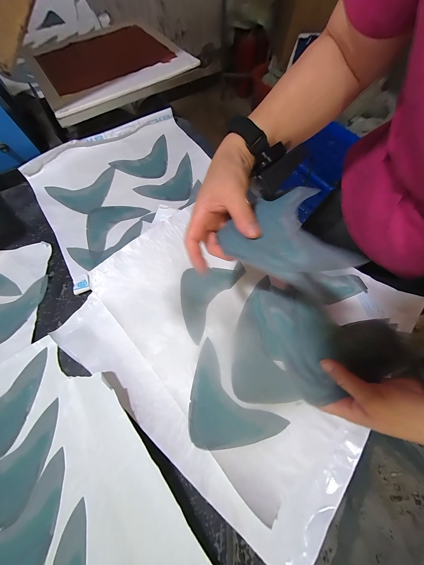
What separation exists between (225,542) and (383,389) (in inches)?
11.23

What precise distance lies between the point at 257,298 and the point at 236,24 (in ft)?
7.275

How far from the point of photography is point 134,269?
1.309 feet

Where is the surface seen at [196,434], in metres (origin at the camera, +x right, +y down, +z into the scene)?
(-0.025, 0.234, 0.297)

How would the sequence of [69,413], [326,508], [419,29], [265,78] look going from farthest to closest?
[265,78] → [69,413] → [326,508] → [419,29]

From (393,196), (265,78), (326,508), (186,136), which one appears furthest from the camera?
(265,78)

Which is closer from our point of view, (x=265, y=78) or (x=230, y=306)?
(x=230, y=306)

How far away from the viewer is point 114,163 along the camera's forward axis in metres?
0.518

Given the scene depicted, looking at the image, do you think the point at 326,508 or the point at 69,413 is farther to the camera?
the point at 69,413

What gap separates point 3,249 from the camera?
0.429m

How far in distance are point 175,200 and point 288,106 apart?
30.9cm

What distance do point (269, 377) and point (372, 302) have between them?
23.6cm

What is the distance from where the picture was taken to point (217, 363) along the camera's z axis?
33.9 cm

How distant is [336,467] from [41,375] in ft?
1.581

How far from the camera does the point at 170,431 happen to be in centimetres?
29.9

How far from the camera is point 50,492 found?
0.277 metres

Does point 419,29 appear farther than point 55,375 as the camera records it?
No

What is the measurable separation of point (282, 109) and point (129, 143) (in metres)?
0.461

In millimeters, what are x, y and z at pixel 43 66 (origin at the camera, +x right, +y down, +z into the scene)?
(-485, -621, 558)

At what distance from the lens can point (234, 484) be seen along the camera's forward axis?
10.43 inches

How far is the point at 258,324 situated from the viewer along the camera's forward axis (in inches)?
13.97

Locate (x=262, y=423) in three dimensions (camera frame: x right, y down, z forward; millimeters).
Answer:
(78, 219, 300)

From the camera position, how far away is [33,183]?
48.3 centimetres
